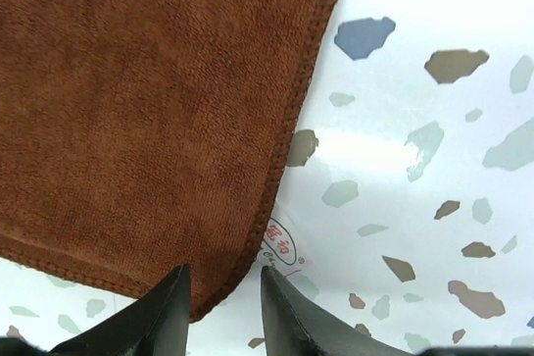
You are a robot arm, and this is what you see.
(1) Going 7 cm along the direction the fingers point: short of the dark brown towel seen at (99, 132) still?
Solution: Nope
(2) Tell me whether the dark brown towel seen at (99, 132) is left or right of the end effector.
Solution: Left
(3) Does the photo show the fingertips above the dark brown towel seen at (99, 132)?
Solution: Nope
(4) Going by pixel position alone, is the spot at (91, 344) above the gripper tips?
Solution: Nope
